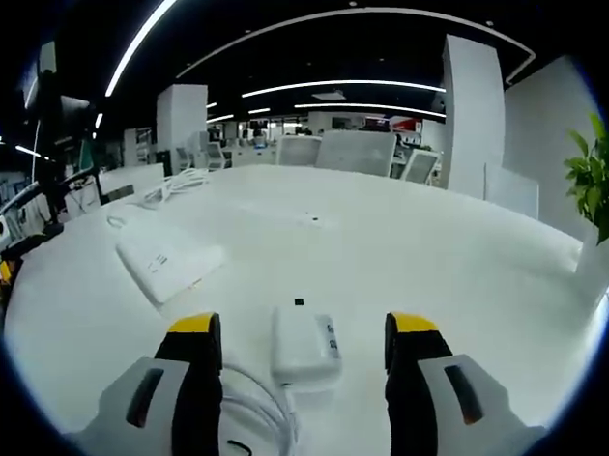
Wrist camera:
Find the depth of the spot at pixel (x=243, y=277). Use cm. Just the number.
19.6

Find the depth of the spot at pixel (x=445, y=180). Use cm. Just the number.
191.3

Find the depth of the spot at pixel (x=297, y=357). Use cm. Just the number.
8.7

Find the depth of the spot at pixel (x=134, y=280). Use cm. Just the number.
16.8

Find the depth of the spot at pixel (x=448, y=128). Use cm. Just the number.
179.0

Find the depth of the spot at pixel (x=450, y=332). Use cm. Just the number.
12.4

